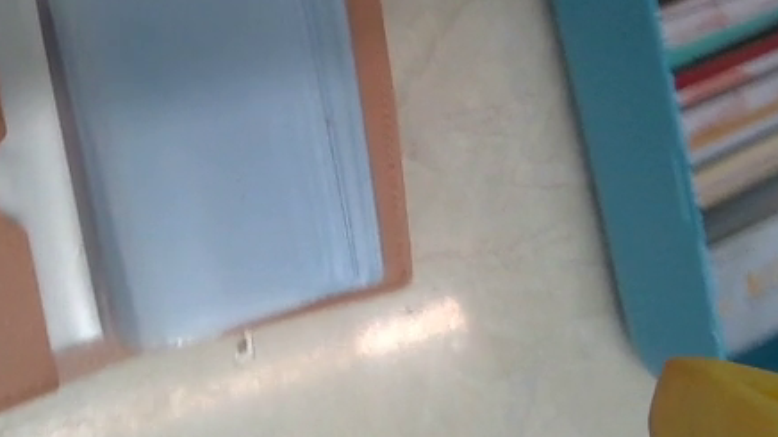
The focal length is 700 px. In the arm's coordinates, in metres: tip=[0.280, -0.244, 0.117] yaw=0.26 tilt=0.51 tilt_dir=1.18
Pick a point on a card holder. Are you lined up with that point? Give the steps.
Card holder: at (181, 150)
Spot straight below the gripper: (187, 258)
Error right in the picture ~ 0.000 m
Error up in the picture ~ 0.027 m
Picture right, in the arm's axes = (cos(yaw), sin(yaw)) = (cos(0.26), sin(0.26)) = (0.966, 0.257)
Picture up, in the arm's axes = (-sin(yaw), cos(yaw)) = (-0.257, 0.966)
Move = error right * picture right + error up * picture up = 0.000 * (0.966, 0.257) + 0.027 * (-0.257, 0.966) = (-0.007, 0.026) m
New position = tip + move = (0.280, -0.244) + (-0.007, 0.026) = (0.273, -0.218) m
Length of the move = sqrt((-0.007)**2 + 0.026**2) = 0.027 m
Lined up (within 0.02 m)? 0.027 >= 0.02, so no
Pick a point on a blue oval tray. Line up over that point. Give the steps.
Blue oval tray: at (618, 168)
Spot straight below the gripper: (187, 258)
Error right in the picture ~ 0.125 m
Error up in the picture ~ 0.018 m
Picture right, in the arm's axes = (cos(yaw), sin(yaw)) = (cos(0.26), sin(0.26)) = (0.966, 0.257)
Picture up, in the arm's axes = (-sin(yaw), cos(yaw)) = (-0.257, 0.966)
Move = error right * picture right + error up * picture up = 0.125 * (0.966, 0.257) + 0.018 * (-0.257, 0.966) = (0.116, 0.050) m
New position = tip + move = (0.280, -0.244) + (0.116, 0.050) = (0.396, -0.194) m
Length of the move = sqrt(0.116**2 + 0.050**2) = 0.126 m
Lined up already (within 0.02 m)? 0.126 >= 0.02, so no
